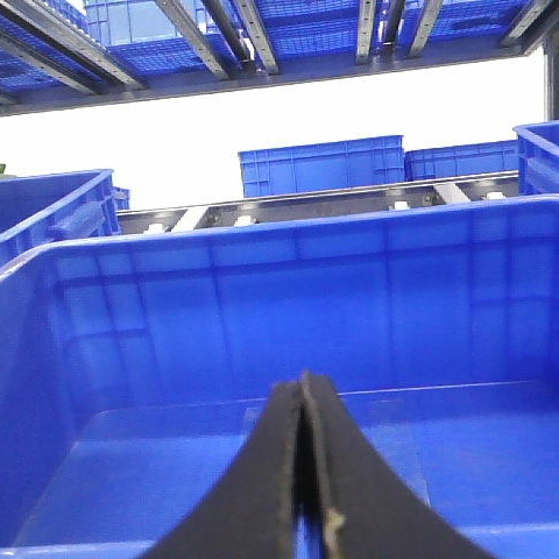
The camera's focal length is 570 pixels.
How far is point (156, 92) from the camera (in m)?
2.069
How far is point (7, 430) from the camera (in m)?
0.389
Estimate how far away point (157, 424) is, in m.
0.489
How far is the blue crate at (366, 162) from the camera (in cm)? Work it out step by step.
Actual size ≈ 41.3 cm
Edges: (242, 175), (402, 158)
Size in the image = √((402 − 242)² + (175 − 158)²) = 161 px
Distance = focal length × actual size ÷ size in the image = 570 × 41.3 ÷ 161 = 146.2 cm
